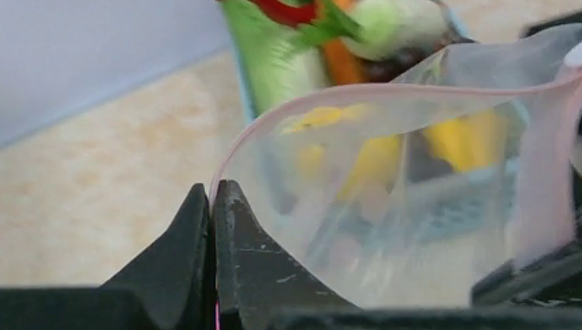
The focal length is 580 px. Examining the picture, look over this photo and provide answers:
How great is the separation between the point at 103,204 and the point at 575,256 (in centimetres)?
49.9

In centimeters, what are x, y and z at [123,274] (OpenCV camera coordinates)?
(-2.6, 1.7, 8.9)

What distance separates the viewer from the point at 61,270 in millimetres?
540

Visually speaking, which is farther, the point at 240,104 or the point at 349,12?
the point at 240,104

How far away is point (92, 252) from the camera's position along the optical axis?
0.549 metres

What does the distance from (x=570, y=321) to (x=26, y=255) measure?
0.598 m

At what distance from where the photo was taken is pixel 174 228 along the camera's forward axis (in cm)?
10.7

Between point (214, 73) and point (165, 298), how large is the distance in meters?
0.643

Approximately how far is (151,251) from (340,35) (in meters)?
0.373

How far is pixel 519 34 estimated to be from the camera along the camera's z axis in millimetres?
653

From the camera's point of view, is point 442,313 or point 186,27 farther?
point 186,27

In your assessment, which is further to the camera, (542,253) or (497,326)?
(542,253)

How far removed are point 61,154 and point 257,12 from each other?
0.972 feet

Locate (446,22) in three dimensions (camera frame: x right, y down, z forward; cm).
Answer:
(13.5, -12.7, 52.5)

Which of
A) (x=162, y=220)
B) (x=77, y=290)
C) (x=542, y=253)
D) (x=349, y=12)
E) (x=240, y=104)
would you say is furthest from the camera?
(x=240, y=104)

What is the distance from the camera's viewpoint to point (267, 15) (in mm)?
502

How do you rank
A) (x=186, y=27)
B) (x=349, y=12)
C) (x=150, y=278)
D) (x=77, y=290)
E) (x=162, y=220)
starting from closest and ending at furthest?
(x=77, y=290) < (x=150, y=278) < (x=349, y=12) < (x=162, y=220) < (x=186, y=27)

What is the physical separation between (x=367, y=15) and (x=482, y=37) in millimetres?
256

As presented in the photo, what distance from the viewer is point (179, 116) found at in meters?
0.658

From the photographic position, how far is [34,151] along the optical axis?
2.180ft

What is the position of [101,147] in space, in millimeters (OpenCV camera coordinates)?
(-217, -20, 648)

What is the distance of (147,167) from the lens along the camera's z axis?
61.3 centimetres

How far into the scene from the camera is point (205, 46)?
0.738m
